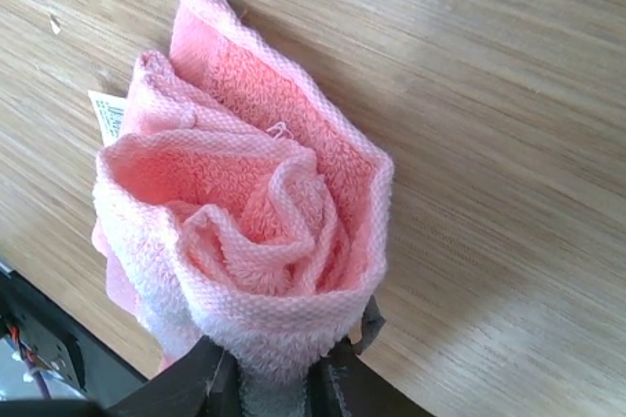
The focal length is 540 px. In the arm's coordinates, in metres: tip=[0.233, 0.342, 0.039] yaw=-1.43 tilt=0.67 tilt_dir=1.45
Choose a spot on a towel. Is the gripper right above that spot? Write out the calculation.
Towel: pixel (242, 197)
Where the gripper would land: (328, 270)
Offset right in the image ≈ -0.009 m
Offset up in the image ≈ 0.038 m
Image right, in the arm's axes = (cos(yaw), sin(yaw)) = (cos(-1.43), sin(-1.43)) = (0.140, -0.990)
Image up, in the arm's axes = (-sin(yaw), cos(yaw)) = (0.990, 0.140)
Move = offset right × image right + offset up × image up = -0.009 × (0.140, -0.990) + 0.038 × (0.990, 0.140) = (0.036, 0.014) m
Target = tip + move = (0.233, 0.342) + (0.036, 0.014) = (0.269, 0.356) m
Length of the move = √(0.036² + 0.014²) = 0.039 m
Lined up (within 0.02 m)? 0.039 ≥ 0.02, so no
